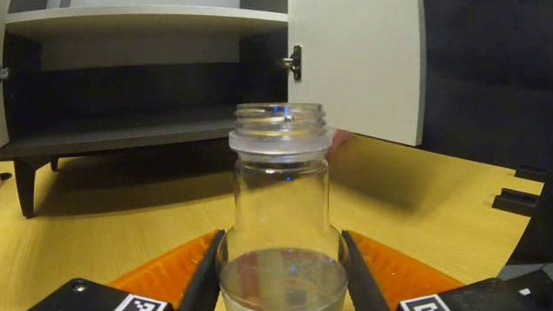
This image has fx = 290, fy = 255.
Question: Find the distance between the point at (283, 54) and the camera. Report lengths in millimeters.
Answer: 455 mm

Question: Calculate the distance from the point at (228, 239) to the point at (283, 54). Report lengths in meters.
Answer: 0.415 m

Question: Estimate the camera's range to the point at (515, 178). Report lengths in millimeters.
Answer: 412 mm

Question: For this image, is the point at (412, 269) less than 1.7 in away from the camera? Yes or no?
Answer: no

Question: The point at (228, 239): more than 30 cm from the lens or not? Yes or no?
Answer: no

